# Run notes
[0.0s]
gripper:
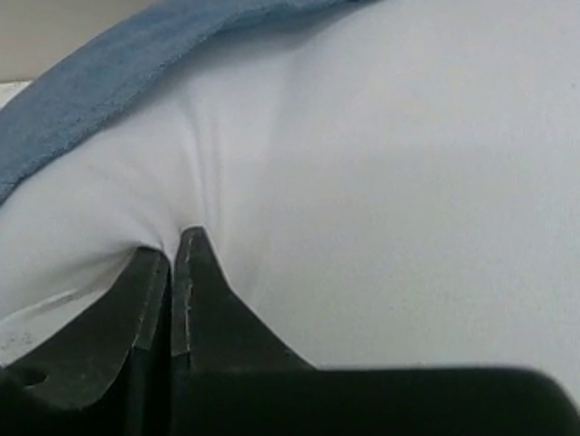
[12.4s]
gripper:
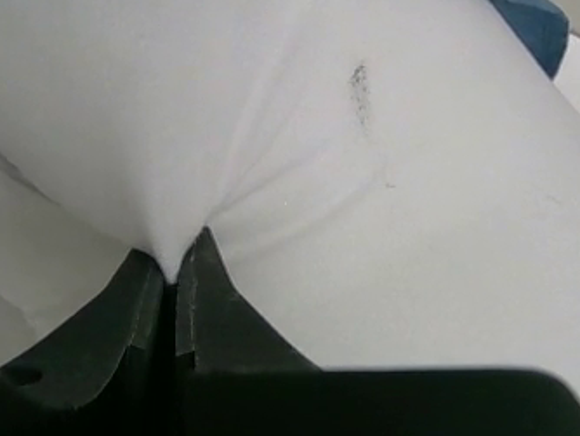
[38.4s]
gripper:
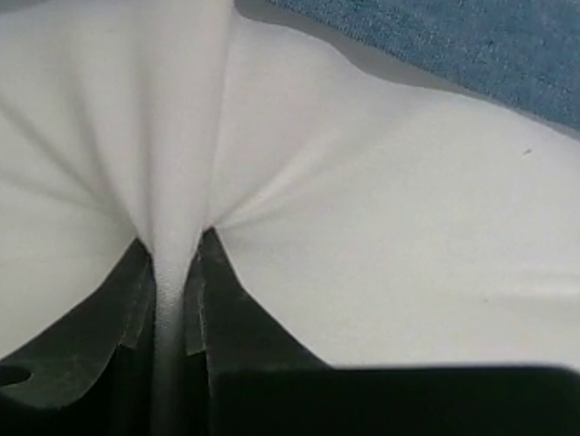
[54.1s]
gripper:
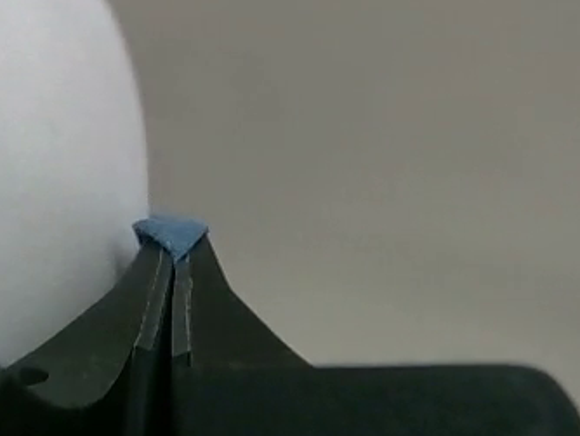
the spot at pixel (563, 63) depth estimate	50 cm
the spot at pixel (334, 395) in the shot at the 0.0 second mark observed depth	3 cm
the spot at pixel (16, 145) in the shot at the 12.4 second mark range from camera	15 cm
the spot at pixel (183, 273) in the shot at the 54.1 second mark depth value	11 cm
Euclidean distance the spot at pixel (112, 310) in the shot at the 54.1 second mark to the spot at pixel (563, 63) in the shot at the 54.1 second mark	47 cm
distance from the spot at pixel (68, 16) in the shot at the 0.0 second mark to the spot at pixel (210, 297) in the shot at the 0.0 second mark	47 cm
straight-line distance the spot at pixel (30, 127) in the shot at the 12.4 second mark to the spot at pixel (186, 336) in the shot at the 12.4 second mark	8 cm
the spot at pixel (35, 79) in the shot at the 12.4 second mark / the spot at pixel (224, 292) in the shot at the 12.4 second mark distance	8 cm
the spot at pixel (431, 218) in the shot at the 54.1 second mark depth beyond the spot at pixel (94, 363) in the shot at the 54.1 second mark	52 cm
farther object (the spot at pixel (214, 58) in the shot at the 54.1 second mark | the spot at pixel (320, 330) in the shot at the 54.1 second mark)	the spot at pixel (320, 330) in the shot at the 54.1 second mark
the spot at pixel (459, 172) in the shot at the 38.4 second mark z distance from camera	16 cm
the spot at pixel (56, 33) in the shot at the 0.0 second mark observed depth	53 cm
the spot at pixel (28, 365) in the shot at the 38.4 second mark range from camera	8 cm
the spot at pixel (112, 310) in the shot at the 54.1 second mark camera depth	10 cm
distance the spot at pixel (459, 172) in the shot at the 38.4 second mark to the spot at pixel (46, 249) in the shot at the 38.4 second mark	9 cm
